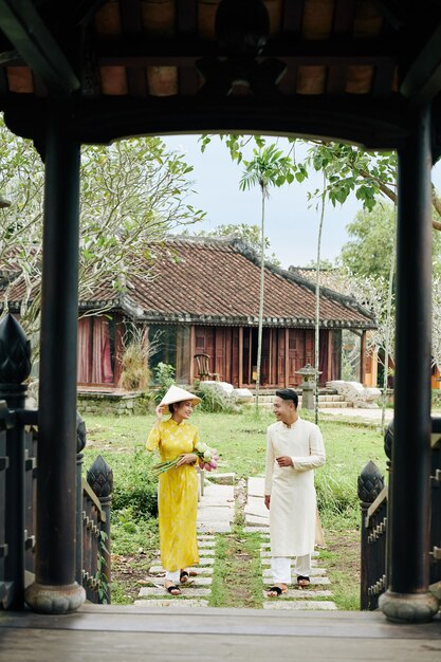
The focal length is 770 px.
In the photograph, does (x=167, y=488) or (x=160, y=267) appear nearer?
(x=167, y=488)

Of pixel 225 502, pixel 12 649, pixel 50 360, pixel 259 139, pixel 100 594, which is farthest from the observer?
pixel 225 502

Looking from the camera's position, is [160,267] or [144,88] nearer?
[144,88]

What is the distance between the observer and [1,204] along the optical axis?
9.51ft

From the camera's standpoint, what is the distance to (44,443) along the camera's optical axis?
11.0ft

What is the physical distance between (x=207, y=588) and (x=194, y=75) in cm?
422

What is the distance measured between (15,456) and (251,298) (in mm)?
21663

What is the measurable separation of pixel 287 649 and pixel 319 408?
20.0m

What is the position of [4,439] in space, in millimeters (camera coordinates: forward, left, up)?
(3160, 886, -445)

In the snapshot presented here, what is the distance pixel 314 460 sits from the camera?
574 centimetres

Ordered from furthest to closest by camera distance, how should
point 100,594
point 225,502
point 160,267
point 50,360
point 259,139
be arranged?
1. point 160,267
2. point 225,502
3. point 259,139
4. point 100,594
5. point 50,360

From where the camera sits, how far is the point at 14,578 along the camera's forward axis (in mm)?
3293

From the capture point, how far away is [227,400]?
20.6m

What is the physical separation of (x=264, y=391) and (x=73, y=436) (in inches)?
792

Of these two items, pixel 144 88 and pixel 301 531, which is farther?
pixel 301 531

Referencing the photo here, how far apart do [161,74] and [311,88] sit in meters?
0.70

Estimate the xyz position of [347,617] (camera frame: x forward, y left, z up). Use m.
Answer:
(3.32, -0.55, -1.24)

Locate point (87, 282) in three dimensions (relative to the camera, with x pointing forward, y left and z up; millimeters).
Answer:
(9922, 1717, 620)

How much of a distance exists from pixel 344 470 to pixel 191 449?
6148 mm

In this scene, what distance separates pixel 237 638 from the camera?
3041 millimetres

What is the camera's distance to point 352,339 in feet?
107

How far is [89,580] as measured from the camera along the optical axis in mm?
4664

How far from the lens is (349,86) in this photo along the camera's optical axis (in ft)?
11.6
